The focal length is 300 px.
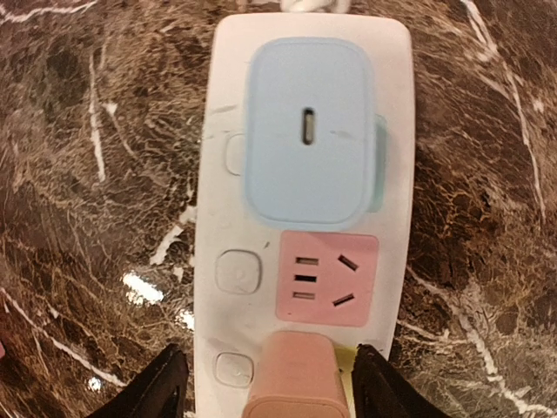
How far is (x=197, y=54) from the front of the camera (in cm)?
13.8

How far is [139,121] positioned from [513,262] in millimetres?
208

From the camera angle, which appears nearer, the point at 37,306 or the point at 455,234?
the point at 455,234

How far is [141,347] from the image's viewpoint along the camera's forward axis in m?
0.146

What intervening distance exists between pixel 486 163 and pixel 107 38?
0.740 feet

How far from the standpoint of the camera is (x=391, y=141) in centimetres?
9.5

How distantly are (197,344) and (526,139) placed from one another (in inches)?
7.33

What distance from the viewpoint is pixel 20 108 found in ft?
0.527

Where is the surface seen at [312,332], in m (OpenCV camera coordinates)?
(0.015, 0.044, 0.101)

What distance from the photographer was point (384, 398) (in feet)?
0.231

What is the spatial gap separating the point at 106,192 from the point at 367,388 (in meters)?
0.154

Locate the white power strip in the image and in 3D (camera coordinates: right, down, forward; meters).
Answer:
[222, 174], at (-0.017, -0.013, 0.105)

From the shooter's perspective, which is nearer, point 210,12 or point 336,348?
point 336,348

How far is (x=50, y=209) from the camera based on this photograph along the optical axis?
0.155 metres

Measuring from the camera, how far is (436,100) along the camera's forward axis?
12.0cm

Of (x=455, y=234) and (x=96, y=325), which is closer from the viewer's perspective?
(x=455, y=234)

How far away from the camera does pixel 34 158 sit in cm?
15.7

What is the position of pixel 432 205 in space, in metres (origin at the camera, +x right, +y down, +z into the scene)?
(0.074, -0.002, 0.122)

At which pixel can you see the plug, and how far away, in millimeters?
[291,374], 71 millimeters

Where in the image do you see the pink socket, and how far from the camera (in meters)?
(325, 279), 0.100 meters
